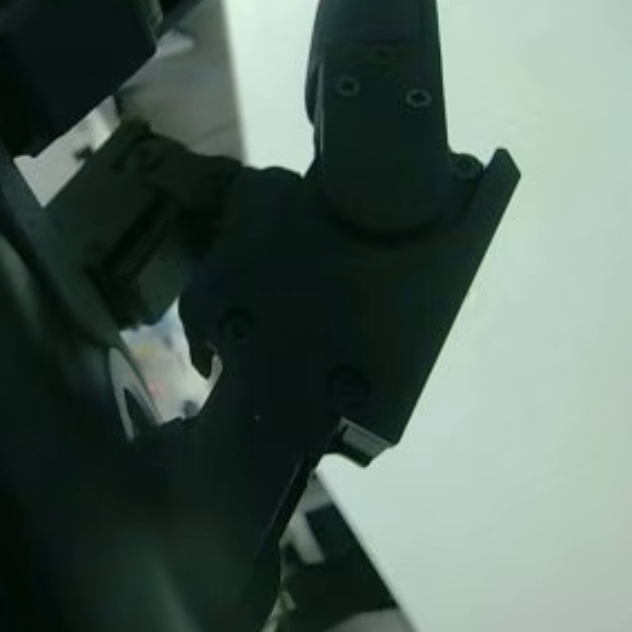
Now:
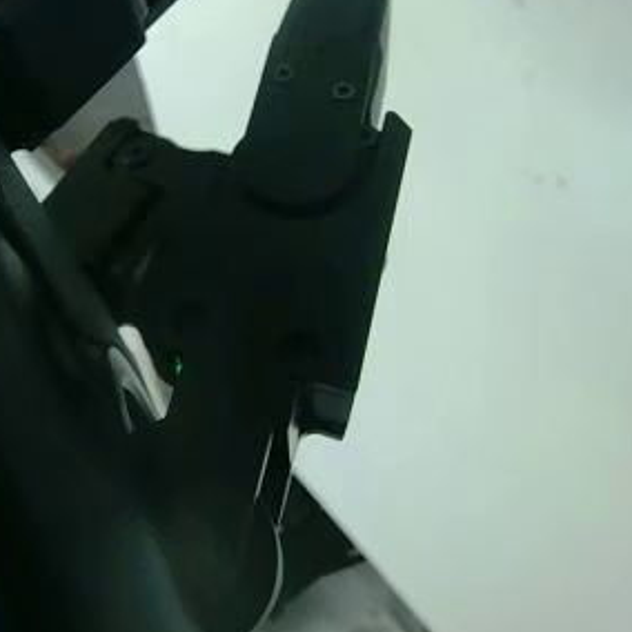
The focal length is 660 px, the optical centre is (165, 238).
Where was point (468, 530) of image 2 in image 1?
[522, 608]
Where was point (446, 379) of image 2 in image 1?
[520, 440]
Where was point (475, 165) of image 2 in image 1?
[587, 208]
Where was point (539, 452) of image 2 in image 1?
[618, 542]
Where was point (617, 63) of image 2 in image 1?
out of view
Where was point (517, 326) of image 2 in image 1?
[613, 396]
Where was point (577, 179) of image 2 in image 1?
out of view
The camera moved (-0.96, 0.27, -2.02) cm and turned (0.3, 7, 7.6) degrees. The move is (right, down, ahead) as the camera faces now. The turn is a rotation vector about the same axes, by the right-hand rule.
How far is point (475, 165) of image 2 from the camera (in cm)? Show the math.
In image 1: (587, 208)
Lens distortion: small
Without the rotation = (587, 208) rotated by (-0.3, -7, -7.6) degrees = (474, 167)
Parallax in y = 167 − 165 = 2 px, too small to triangulate
Depth by eye ≈ 28.6 cm
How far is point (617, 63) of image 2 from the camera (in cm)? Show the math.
In image 1: out of view, so can't triangulate
Depth by eye ≈ 21.2 cm
